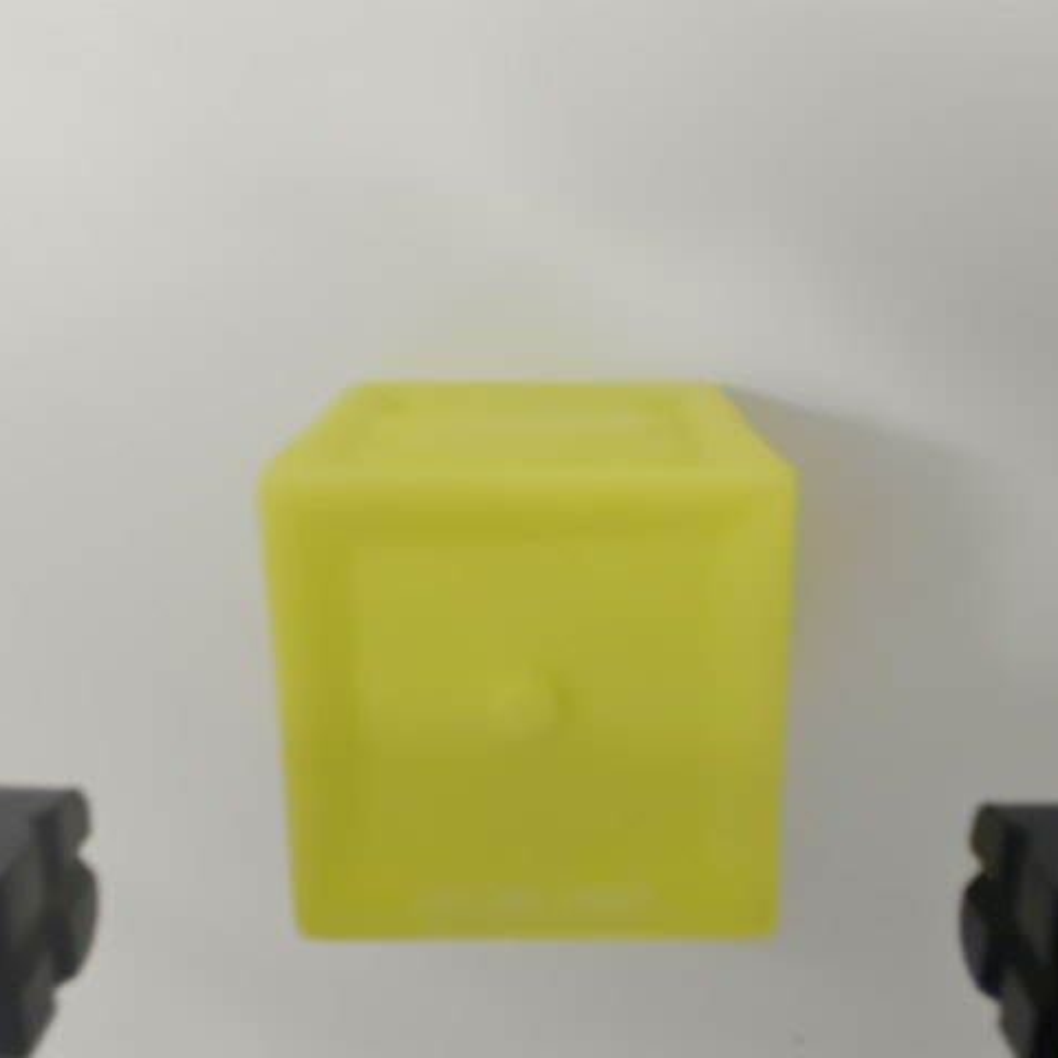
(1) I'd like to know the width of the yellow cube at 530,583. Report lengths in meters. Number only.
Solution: 0.055
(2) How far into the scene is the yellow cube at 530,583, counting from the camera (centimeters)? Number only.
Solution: 11.8
